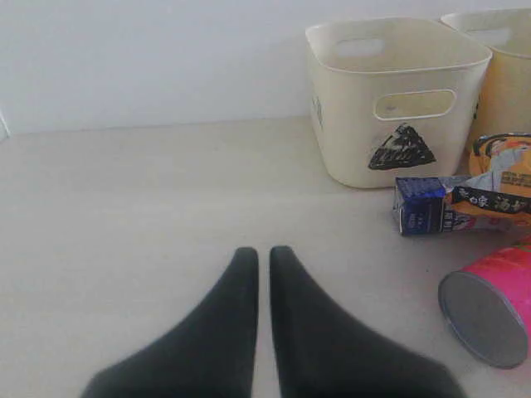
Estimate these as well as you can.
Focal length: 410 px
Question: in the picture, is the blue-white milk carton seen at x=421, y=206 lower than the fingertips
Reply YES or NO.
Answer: NO

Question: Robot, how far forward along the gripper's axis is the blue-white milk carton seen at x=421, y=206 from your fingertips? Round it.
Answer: ~25 cm

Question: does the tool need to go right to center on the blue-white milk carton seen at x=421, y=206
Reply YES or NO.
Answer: YES

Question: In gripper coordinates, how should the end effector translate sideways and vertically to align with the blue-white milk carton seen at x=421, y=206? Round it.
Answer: right: 15 cm and down: 8 cm

